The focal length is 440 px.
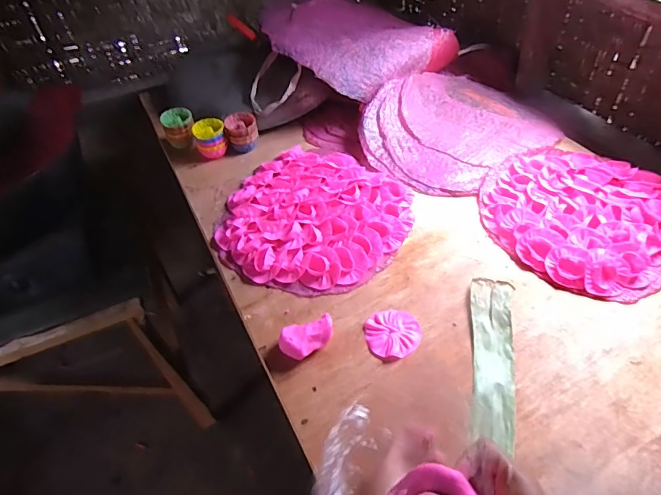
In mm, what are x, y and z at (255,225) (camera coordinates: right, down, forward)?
(-126, -39, 755)

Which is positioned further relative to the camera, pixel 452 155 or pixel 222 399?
pixel 222 399

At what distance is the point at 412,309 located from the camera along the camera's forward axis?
0.65 metres

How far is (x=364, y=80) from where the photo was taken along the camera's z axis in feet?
3.03

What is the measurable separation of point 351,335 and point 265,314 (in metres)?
0.13

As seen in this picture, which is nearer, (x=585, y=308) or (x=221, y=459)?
(x=585, y=308)

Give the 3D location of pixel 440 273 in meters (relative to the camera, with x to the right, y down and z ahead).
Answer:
(0.172, 0.040, 0.692)

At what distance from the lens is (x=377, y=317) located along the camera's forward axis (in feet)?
2.10

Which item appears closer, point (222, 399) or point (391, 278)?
point (391, 278)

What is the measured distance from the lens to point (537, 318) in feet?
2.07

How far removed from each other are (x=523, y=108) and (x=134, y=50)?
3.787 ft

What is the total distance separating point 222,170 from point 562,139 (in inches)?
27.06

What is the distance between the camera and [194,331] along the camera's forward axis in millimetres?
1719

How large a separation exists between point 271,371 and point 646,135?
911mm

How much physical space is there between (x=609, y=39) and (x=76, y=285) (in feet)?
4.33

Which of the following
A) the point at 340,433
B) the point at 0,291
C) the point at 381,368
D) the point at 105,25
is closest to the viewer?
the point at 340,433

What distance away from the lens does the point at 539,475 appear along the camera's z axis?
0.51 m

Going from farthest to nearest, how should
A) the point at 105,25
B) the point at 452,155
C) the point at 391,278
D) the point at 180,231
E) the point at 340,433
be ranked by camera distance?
1. the point at 180,231
2. the point at 105,25
3. the point at 452,155
4. the point at 391,278
5. the point at 340,433

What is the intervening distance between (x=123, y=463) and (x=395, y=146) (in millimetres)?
1356

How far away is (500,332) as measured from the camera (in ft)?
2.01

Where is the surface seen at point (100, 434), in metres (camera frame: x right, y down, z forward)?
(-0.797, 0.647, 1.587)

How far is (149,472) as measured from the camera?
1442mm

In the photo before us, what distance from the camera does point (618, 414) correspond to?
1.758 feet
